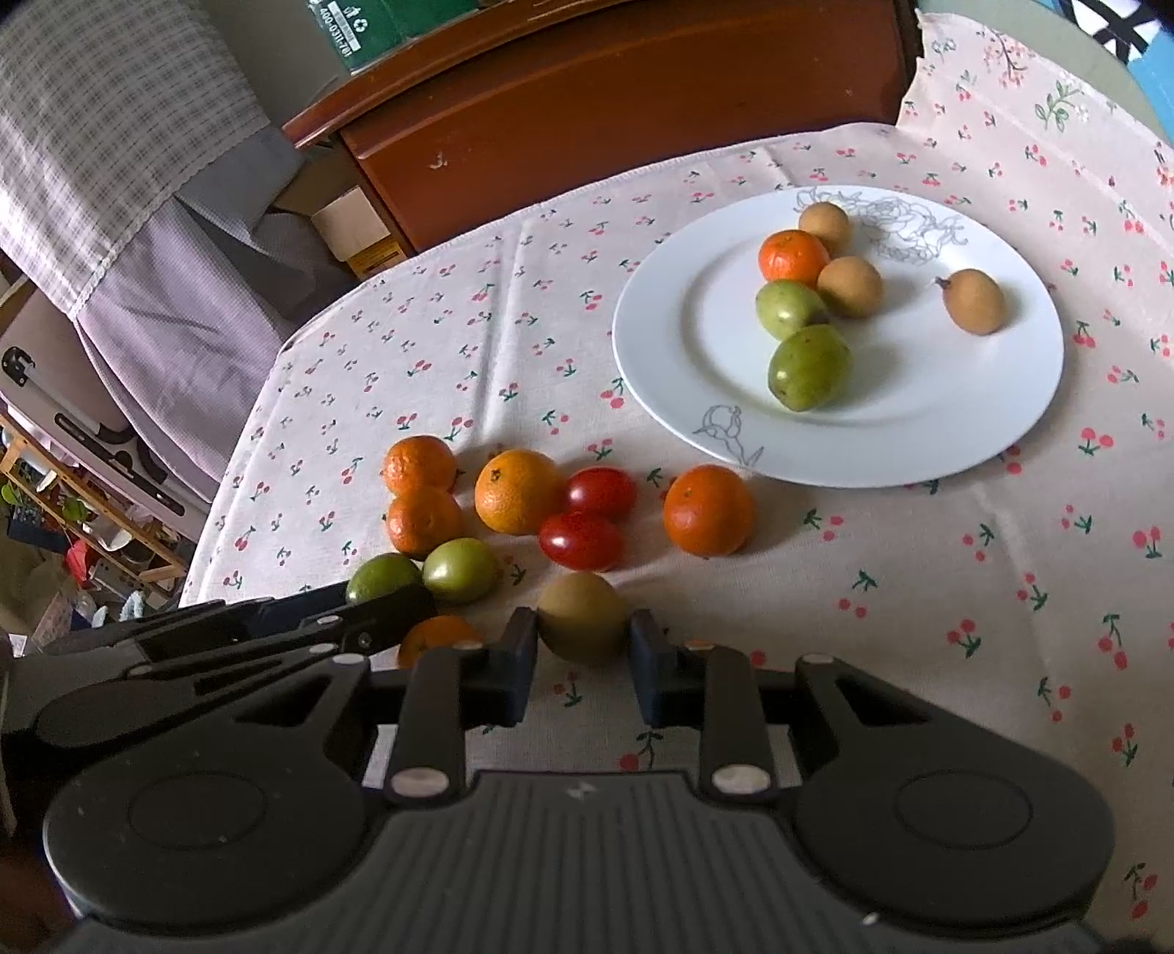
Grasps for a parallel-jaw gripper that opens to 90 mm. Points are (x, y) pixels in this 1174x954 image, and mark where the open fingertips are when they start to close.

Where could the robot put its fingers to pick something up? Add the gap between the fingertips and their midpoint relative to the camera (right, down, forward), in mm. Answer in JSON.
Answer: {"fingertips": [[614, 510], [818, 500]], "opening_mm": 70, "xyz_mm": [44, 4, 176]}

